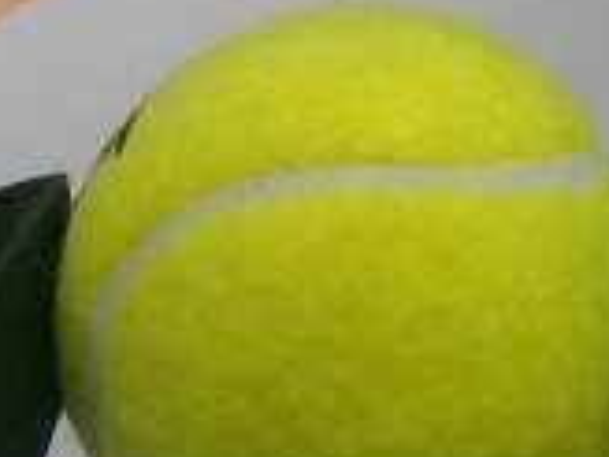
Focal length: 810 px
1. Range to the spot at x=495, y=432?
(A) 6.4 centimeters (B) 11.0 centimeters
A
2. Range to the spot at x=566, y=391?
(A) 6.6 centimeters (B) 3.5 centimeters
A
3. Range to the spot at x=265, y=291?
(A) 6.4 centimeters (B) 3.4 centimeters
A
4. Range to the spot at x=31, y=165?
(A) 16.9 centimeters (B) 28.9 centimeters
B
